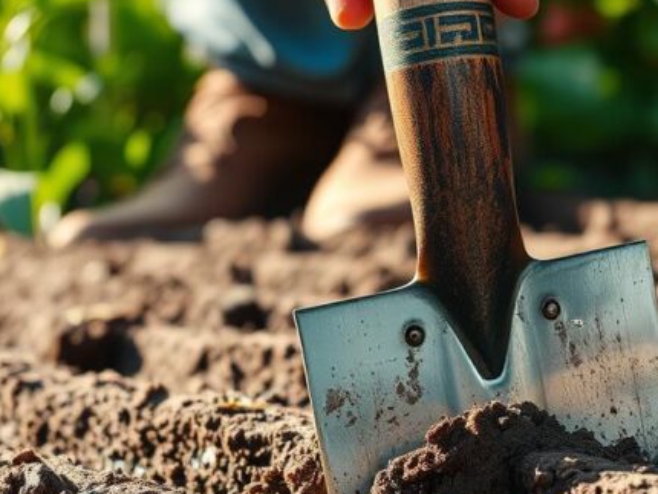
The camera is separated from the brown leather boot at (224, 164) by 1.44 meters.
